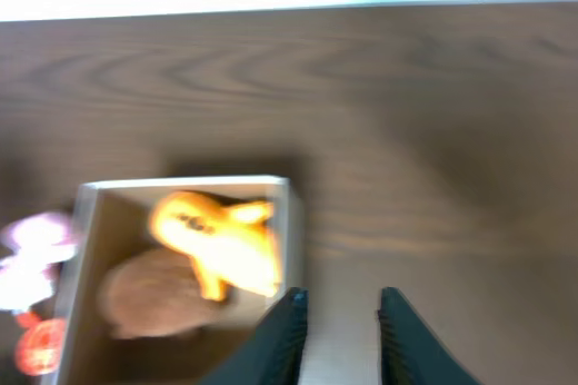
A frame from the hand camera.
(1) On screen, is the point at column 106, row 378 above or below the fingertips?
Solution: below
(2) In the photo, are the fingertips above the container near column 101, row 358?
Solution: yes
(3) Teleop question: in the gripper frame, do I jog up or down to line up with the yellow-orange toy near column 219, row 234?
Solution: down
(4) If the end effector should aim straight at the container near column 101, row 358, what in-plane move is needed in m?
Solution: 0.231 to the left, then 0.224 down
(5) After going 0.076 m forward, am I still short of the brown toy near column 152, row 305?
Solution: yes
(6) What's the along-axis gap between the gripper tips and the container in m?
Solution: 0.168
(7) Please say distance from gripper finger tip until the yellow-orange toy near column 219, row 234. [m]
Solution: 0.277
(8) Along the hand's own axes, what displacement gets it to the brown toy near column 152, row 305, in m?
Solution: 0.172 to the left, then 0.164 down, then 0.176 forward
